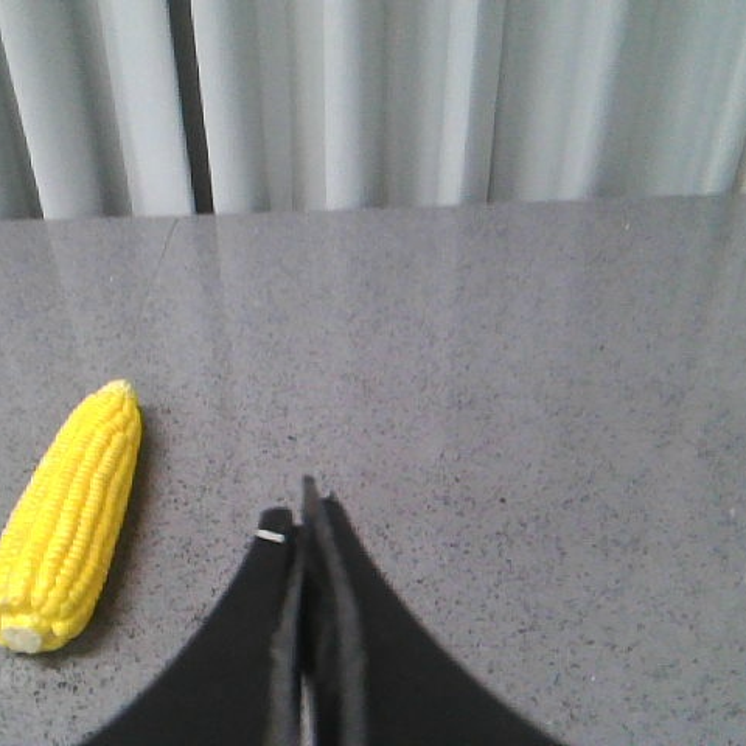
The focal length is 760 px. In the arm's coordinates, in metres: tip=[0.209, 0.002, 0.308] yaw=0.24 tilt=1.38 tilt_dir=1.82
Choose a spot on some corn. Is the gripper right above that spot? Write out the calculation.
Corn: at (39, 586)
Where the gripper would land: below the image
Offset right in the image ≈ -0.122 m
Offset up in the image ≈ 0.141 m
Image right, in the arm's axes = (cos(yaw), sin(yaw)) = (cos(0.24), sin(0.24)) = (0.971, 0.238)
Image up, in the arm's axes = (-sin(yaw), cos(yaw)) = (-0.238, 0.971)
Move = offset right × image right + offset up × image up = -0.122 × (0.971, 0.238) + 0.141 × (-0.238, 0.971) = (-0.152, 0.108) m
Target = tip + move = (0.209, 0.002) + (-0.152, 0.108) = (0.057, 0.110) m
Length of the move = √((-0.152)² + 0.108²) = 0.186 m
Lined up (within 0.02 m)? 0.186 ≥ 0.02, so no
